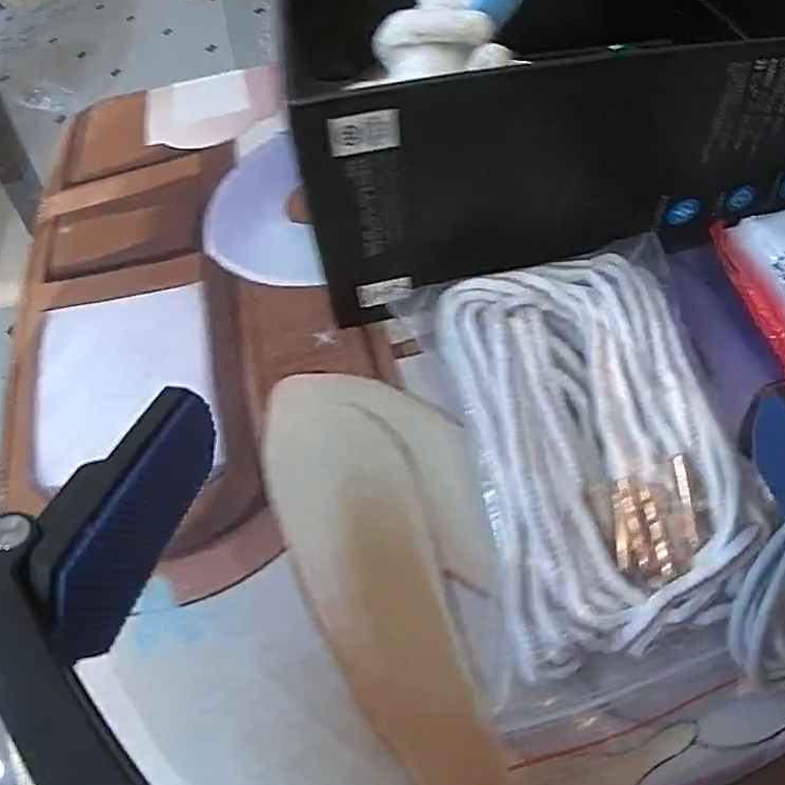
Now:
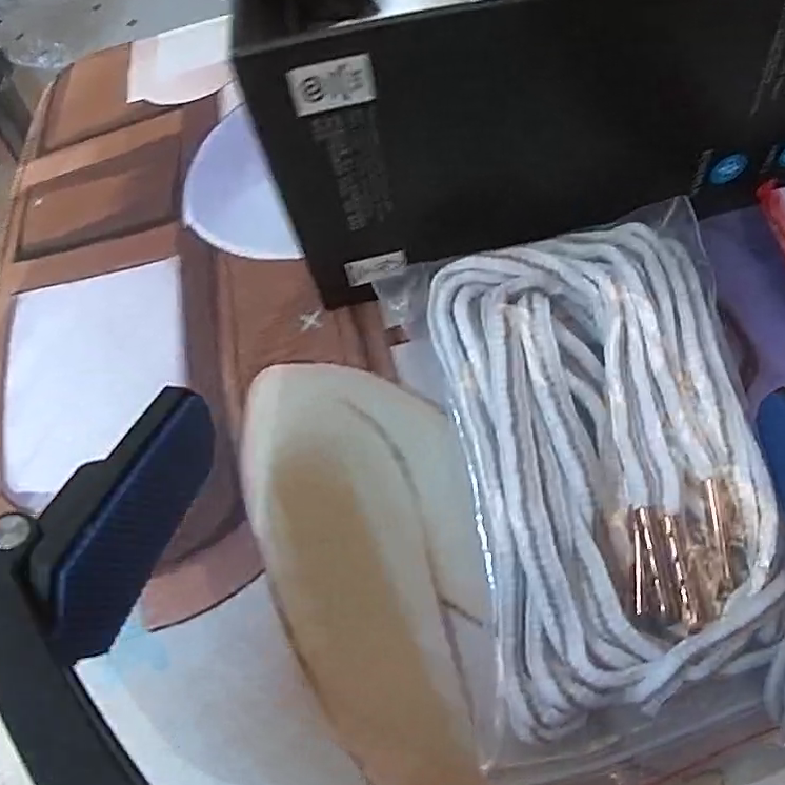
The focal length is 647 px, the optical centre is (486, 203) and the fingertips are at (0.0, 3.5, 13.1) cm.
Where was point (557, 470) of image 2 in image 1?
[551, 448]
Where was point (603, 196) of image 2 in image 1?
[579, 232]
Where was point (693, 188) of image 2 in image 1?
[655, 227]
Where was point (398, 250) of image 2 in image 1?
[404, 276]
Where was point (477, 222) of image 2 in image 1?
[472, 252]
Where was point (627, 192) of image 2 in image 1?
[600, 229]
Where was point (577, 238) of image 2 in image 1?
[561, 265]
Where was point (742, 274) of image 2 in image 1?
[696, 299]
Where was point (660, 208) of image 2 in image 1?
[631, 242]
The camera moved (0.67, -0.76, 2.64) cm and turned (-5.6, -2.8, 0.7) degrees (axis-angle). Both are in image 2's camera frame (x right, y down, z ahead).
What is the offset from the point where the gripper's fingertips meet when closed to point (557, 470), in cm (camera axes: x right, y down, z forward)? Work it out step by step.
Same point in image 1: (551, 448)
Lens distortion: noticeable, but triangulation still works here
Without the rotation = (551, 448) rotated by (5.6, 2.8, -0.7) degrees = (583, 378)
Parallax in y = 378 - 470 = -92 px
Pixels from centre = 378 - 203 = 175 px
Depth = (focal length × move down - pixels from centre × move ahead) / parallax = (647 × (-0.76) - 175 × 2.64) / (-92) = (-491.72 - 462) / (-92) = -953.72 / (-92) = 10.4 cm
Right of the camera ≈ 1.2 cm
Down from the camera ≈ 4.6 cm
Offset = (right, down, depth) - fingertips = (1.2, 4.6, 10.4) - (0.0, 3.5, 13.1) = (1.2, 1.1, -2.7) cm
Between the fingers? maybe
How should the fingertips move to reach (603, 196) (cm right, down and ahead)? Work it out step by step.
Same point in image 1: (579, 232)
Lens distortion: small
Without the rotation = (579, 232) rotated by (5.6, 2.8, -0.7) degrees = (612, 167)
Parallax in y = 167 - 196 = -29 px
Pixels from centre = 167 - 203 = -36 px
Depth = (focal length × move down - pixels from centre × move ahead) / parallax = (647 × (-0.76) - (-36) × 2.64) / (-29) = (-491.72 - (-95.04)) / (-29) = -396.68 / (-29) = 13.7 cm
Right of the camera = (x - centre x) × depth / focal length = (603 - 486) × 13.7 / 647 = 2.5 cm
Down from the camera = (y - centre y) × depth / focal length = (196 - 203) × 13.7 / 647 = -0.1 cm
Offset = (right, down, depth) - fingertips = (2.5, -0.1, 13.7) - (0.0, 3.5, 13.1) = (2.5, -3.6, 0.6) cm
Between the fingers? no
